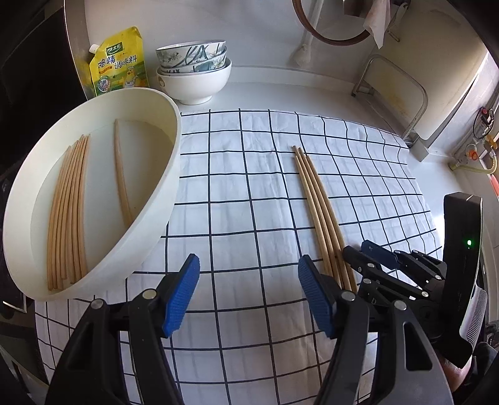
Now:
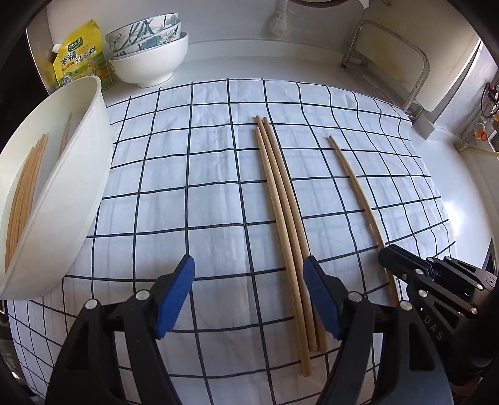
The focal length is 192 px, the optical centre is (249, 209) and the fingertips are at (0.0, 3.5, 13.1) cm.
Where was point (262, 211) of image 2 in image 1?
[305, 220]
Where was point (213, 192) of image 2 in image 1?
[272, 205]
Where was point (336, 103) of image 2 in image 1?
[350, 135]
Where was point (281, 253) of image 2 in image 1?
[320, 250]
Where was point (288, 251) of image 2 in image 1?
[325, 249]
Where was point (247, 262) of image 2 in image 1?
[298, 256]
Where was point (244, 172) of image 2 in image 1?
[291, 191]
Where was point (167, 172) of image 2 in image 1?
[232, 187]
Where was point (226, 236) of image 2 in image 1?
[284, 237]
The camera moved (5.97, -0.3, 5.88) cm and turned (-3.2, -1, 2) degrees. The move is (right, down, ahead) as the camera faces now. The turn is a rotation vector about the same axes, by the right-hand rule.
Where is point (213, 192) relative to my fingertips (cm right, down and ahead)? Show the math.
In image 1: (272, 205)
Lens distortion: small
Corrected for the turn = (272, 205) rotated by (3.2, 1, -2) degrees = (275, 193)
Shift in x = 275 − 213 = 62 px
Pixels from centre = 275 − 249 = 26 px
Depth = (focal length × move right − pixels from centre × move ahead) / shift = (192 × 5.97 − 26 × 5.88) / 62 = (1146.24 − 152.88) / 62 = 993.36 / 62 = 16.0 cm
Right of the camera = (x − centre x) × depth / focal length = (213 − 249) × 16.0 / 192 = -3.0 cm
Down from the camera = (y − centre y) × depth / focal length = (192 − 209) × 16.0 / 192 = -1.4 cm
Offset = (right, down, depth) − fingertips = (-3.0, -1.4, 16.0) − (0.0, 3.5, 13.1) = (-3.0, -4.9, 2.9) cm
Would the fingertips close on that exact spot? no
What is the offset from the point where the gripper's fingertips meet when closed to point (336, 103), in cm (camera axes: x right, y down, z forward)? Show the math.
In image 1: (350, 135)
Lens distortion: too large to triangulate
Depth ≈ 22.4 cm
Right of the camera ≈ 12.5 cm
Down from the camera ≈ -15.2 cm
Offset = (right, down, depth) − fingertips = (12.5, -15.2, 22.4) − (0.0, 3.5, 13.1) = (12.5, -18.7, 9.3) cm
Would the fingertips close on that exact spot? no
